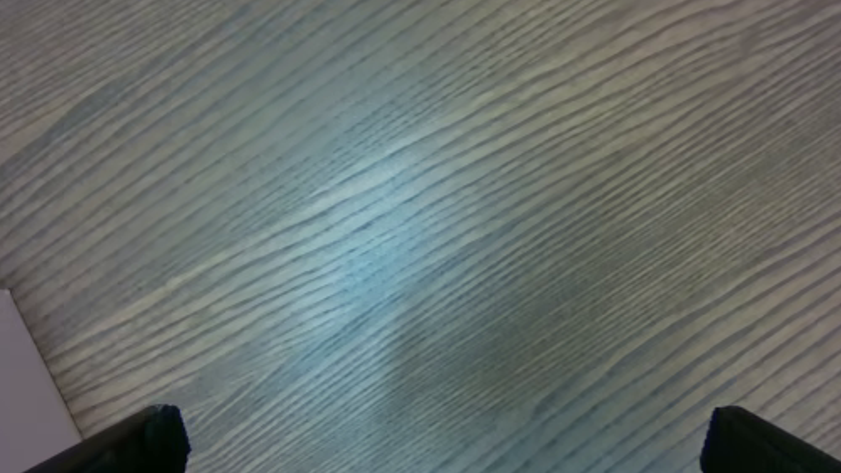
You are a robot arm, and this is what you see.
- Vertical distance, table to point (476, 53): 0.0 cm
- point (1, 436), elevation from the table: 5.2 cm
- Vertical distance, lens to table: 31.3 cm
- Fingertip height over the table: 21.6 cm
